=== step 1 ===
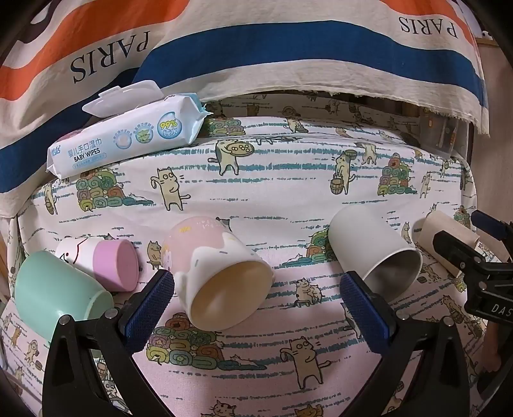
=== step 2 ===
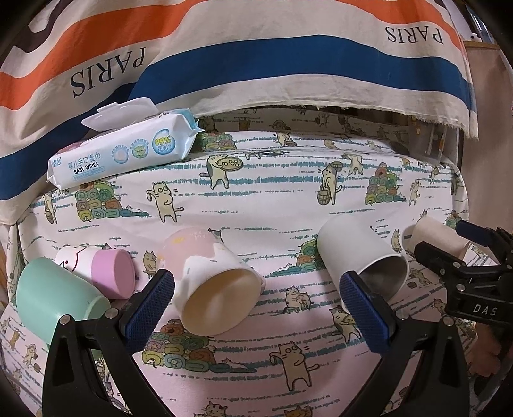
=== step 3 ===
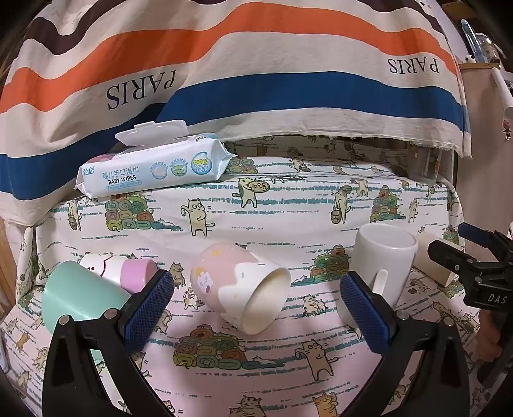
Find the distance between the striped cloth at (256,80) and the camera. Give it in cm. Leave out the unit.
25.6
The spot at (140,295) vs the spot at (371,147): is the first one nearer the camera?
Yes
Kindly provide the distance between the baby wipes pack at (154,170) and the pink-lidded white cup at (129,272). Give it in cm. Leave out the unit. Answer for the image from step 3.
12.9
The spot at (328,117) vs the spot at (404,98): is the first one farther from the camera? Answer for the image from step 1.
Yes
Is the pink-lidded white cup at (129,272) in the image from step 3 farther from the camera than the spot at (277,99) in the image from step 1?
No
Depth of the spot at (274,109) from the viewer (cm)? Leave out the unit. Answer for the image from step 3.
28.8
